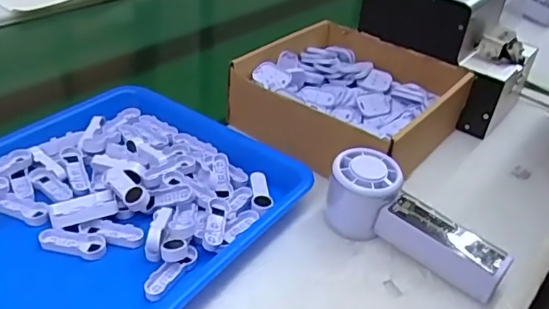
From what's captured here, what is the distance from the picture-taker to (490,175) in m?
0.546

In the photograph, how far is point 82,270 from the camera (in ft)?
1.247

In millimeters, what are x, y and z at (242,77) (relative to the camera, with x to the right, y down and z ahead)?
(-32, -78, 517)

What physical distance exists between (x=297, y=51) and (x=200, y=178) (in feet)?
0.782

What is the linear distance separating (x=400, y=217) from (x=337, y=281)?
0.233ft

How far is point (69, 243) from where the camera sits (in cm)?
39.1

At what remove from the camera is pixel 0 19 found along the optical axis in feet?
2.451

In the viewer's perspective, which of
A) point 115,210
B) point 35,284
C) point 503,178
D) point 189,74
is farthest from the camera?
point 189,74

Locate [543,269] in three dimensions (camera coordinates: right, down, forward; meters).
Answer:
(0.226, 0.096, 0.427)

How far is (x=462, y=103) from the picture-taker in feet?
1.849

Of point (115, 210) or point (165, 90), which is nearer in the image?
point (115, 210)

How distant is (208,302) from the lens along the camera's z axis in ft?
1.220

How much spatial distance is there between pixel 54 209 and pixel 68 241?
36 millimetres

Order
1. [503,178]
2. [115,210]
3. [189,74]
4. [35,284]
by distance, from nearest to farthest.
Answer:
[35,284] → [115,210] → [503,178] → [189,74]

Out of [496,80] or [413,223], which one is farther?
[496,80]

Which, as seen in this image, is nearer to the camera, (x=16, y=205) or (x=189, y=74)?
(x=16, y=205)

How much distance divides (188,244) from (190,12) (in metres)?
0.751

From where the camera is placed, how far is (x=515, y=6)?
71.1cm

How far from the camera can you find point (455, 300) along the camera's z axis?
0.387 metres

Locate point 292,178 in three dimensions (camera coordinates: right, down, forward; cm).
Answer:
(1.7, 2.2, 45.9)

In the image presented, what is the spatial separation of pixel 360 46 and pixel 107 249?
39.1cm

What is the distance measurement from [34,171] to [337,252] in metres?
0.273

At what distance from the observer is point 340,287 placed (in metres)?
0.391
